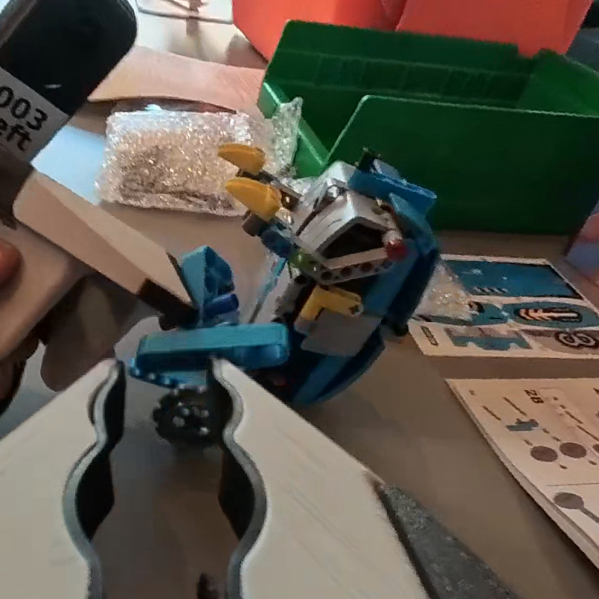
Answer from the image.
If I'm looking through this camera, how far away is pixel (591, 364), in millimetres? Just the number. 449
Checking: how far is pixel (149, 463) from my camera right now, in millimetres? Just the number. 274
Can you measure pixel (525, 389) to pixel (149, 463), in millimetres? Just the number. 246
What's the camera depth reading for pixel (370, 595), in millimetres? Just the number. 73
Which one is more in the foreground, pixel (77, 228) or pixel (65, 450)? pixel (65, 450)
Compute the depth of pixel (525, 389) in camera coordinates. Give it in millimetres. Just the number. 405
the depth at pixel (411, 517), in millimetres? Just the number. 88
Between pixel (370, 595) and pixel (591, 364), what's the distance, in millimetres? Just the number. 417
